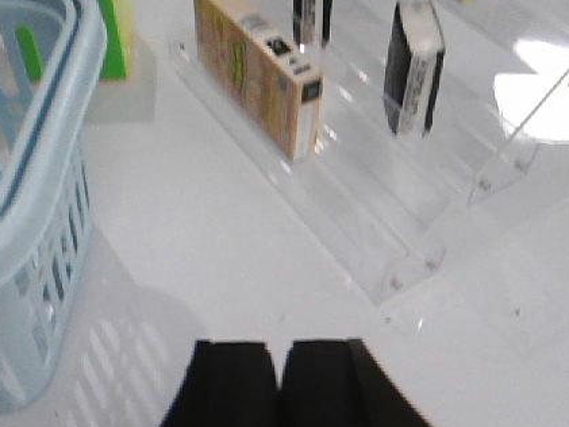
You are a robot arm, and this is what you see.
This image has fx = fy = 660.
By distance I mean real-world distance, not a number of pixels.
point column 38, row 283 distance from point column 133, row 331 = 10.3 centimetres
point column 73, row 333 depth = 43.1 centimetres
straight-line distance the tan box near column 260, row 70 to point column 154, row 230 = 14.4 centimetres
